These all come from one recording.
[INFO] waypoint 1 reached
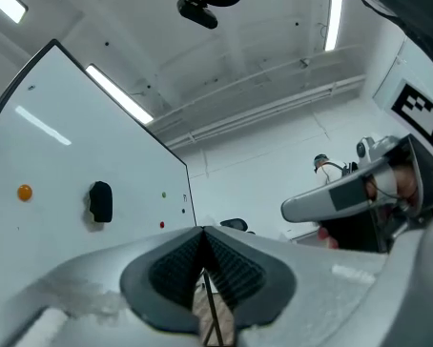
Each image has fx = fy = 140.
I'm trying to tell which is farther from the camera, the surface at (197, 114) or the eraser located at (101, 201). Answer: surface at (197, 114)
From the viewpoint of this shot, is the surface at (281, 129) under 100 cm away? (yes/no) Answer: no
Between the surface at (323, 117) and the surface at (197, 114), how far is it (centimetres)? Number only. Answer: 266
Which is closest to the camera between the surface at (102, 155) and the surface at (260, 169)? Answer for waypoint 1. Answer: surface at (102, 155)
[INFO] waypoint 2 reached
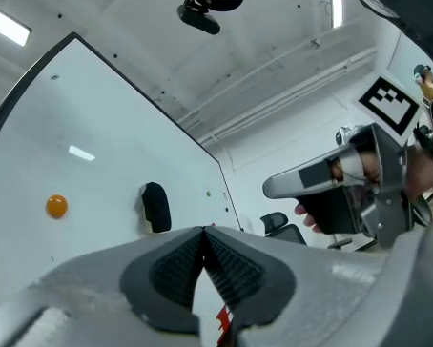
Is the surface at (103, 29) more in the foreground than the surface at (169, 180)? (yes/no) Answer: no
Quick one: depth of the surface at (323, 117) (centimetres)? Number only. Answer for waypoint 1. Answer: 249
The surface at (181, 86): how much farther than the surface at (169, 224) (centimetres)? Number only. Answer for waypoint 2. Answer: 206
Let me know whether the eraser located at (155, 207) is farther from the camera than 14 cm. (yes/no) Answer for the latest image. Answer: yes
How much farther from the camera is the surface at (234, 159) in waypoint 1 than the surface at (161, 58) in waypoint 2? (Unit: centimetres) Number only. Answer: 105
